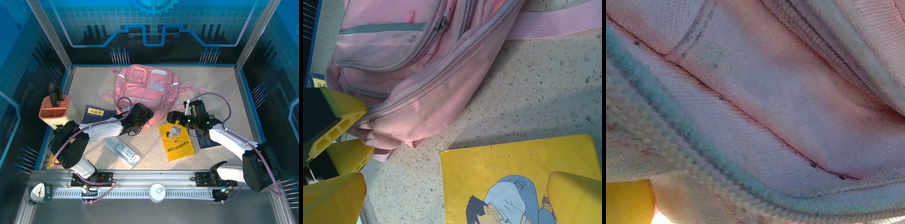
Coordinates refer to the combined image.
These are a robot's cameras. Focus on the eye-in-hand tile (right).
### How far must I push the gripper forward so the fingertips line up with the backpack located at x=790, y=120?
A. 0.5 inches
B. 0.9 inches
A

